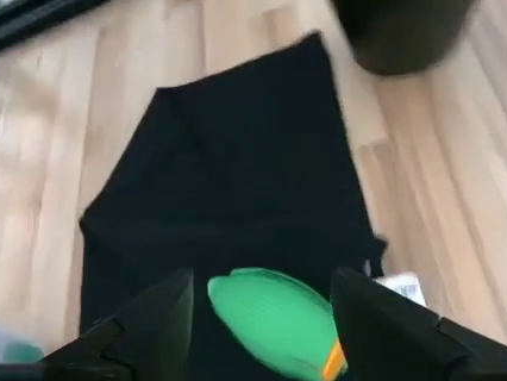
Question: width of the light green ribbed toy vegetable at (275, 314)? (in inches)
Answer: 1.9 inches

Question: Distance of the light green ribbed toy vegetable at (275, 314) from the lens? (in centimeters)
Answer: 20.9 centimeters

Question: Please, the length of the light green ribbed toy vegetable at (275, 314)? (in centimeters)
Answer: 8.8 centimeters

